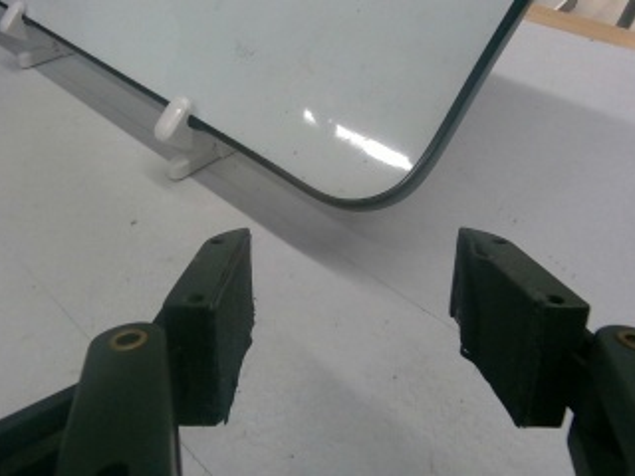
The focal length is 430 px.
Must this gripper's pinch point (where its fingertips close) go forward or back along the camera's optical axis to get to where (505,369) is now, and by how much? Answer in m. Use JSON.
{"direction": "back", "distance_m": 0.032}

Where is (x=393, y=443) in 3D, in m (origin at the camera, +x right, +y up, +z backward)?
(0.024, -0.065, -0.136)

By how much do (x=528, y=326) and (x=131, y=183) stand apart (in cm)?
19.5

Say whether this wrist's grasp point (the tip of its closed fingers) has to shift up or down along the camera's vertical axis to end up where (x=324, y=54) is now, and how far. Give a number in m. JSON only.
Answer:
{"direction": "up", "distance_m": 0.081}

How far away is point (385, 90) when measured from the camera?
161 millimetres

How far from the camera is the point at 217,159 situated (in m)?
0.23

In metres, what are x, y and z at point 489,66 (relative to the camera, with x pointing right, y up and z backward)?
(0.060, 0.060, -0.151)

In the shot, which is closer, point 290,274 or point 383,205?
point 383,205

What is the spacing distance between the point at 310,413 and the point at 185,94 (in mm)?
152

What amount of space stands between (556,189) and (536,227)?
33mm

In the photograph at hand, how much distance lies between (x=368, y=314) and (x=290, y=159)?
2.71 inches

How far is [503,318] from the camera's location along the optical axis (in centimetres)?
8.0

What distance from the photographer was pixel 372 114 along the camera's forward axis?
0.16 meters

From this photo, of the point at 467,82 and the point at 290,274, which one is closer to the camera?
the point at 467,82

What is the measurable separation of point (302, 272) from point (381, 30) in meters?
0.10

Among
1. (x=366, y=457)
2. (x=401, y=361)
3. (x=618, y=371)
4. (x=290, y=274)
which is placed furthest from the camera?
(x=290, y=274)

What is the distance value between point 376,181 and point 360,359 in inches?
2.56

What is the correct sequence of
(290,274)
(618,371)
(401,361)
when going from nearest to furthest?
(618,371) < (401,361) < (290,274)

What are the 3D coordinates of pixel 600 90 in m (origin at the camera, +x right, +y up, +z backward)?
(0.186, 0.097, -0.282)

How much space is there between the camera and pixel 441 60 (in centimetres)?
15.4

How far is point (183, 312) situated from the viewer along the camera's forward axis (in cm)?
7.0

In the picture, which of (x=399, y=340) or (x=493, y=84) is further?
(x=493, y=84)

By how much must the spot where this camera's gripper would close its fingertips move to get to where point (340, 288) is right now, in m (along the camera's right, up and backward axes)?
(0.001, -0.014, -0.063)

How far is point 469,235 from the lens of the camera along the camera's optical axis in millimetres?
96

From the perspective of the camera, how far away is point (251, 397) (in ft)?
0.48

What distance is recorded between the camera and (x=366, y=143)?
0.532 ft

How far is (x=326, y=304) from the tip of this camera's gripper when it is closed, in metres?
0.06
